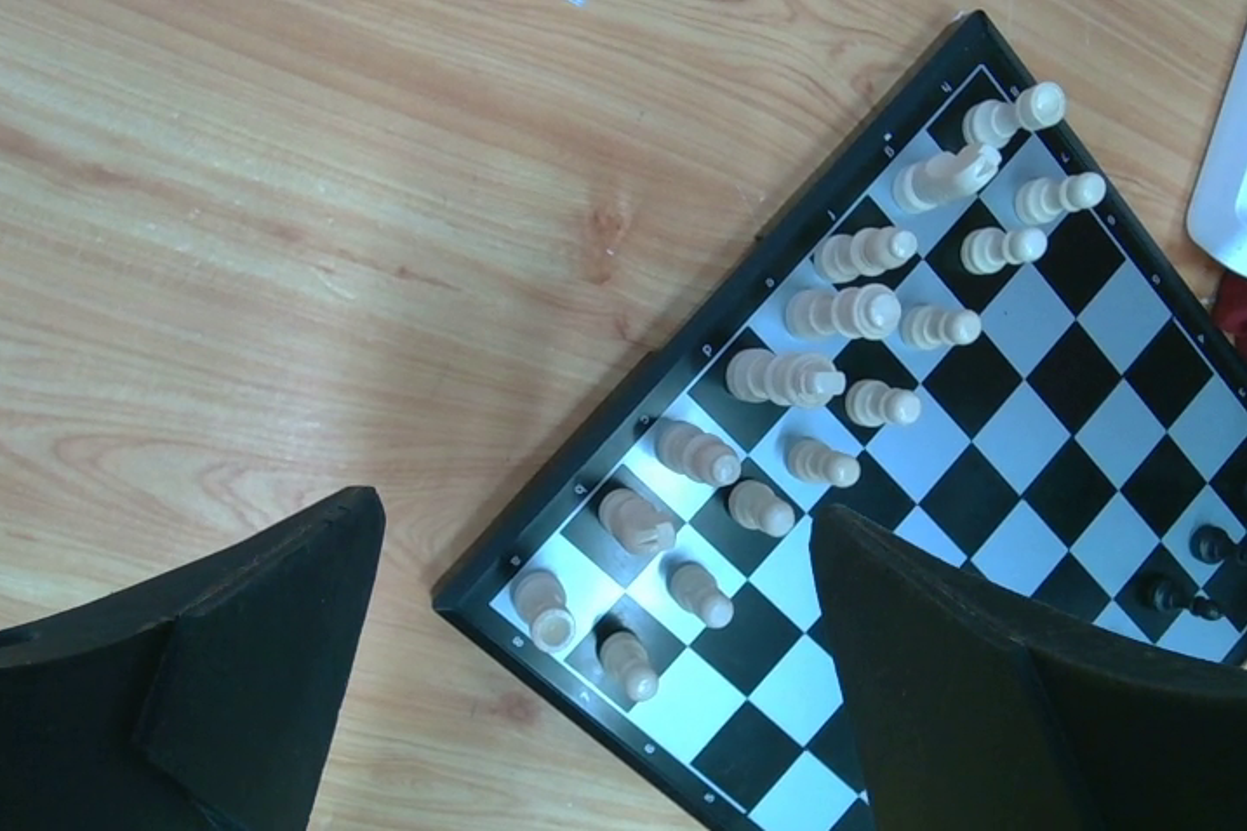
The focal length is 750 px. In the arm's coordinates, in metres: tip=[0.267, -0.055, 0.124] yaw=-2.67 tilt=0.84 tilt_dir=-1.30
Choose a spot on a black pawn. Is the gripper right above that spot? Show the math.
Black pawn: at (1164, 595)
Going straight down, the gripper lands at: (524, 456)
Error right in the image ≈ 0.255 m
Error up in the image ≈ -0.054 m
Image right, in the arm's axes = (cos(yaw), sin(yaw)) = (cos(-2.67), sin(-2.67)) = (-0.891, -0.454)
Image up, in the arm's axes = (-sin(yaw), cos(yaw)) = (0.454, -0.891)
Move = error right × image right + error up × image up = 0.255 × (-0.891, -0.454) + (-0.054) × (0.454, -0.891) = (-0.252, -0.068) m
Goal = tip + move = (0.267, -0.055) + (-0.252, -0.068) = (0.015, -0.123) m
Distance to move = √((-0.252)² + (-0.068)²) = 0.261 m
Lined up (within 0.02 m)? 0.261 ≥ 0.02, so no
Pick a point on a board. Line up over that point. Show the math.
Board: at (1091, 438)
Going straight down, the gripper lands at: (524, 456)
Error right in the image ≈ 0.219 m
Error up in the image ≈ 0.009 m
Image right, in the arm's axes = (cos(yaw), sin(yaw)) = (cos(-2.67), sin(-2.67)) = (-0.891, -0.454)
Image up, in the arm's axes = (-sin(yaw), cos(yaw)) = (0.454, -0.891)
Move = error right × image right + error up × image up = 0.219 × (-0.891, -0.454) + 0.009 × (0.454, -0.891) = (-0.191, -0.107) m
Goal = tip + move = (0.267, -0.055) + (-0.191, -0.107) = (0.076, -0.162) m
Distance to move = √((-0.191)² + (-0.107)²) = 0.219 m
Lined up to begin with (within 0.02 m)? 0.219 ≥ 0.02, so no
